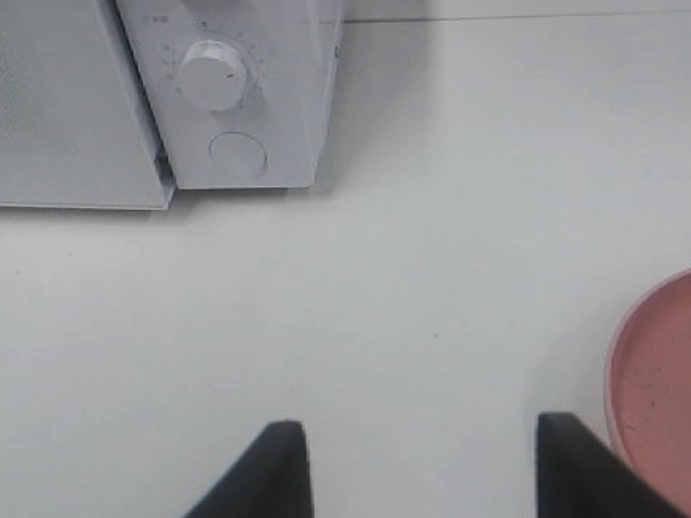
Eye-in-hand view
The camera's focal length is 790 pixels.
viewer distance to the pink plate located at <664, 391> - 40.5 cm
viewer distance to pixel <598, 135> - 56.5 cm
viewer distance to pixel <35, 24> - 45.7 cm
viewer distance to pixel <108, 237> - 53.7 cm
viewer distance to pixel <660, 302> - 42.3 cm
